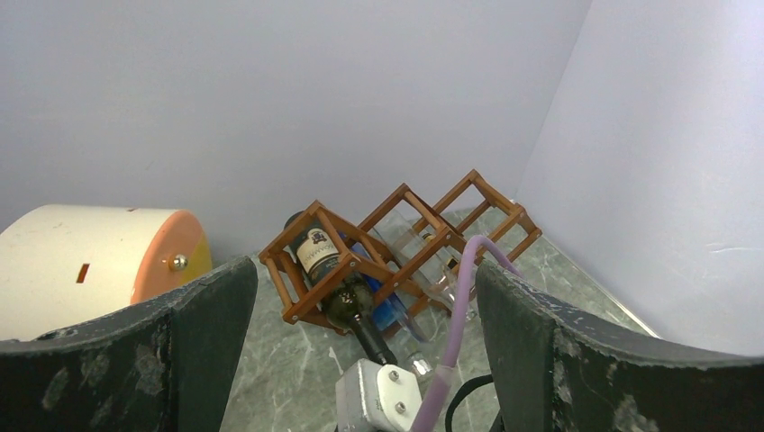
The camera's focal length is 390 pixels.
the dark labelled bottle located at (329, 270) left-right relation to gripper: left
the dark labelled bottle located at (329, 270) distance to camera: 0.539m
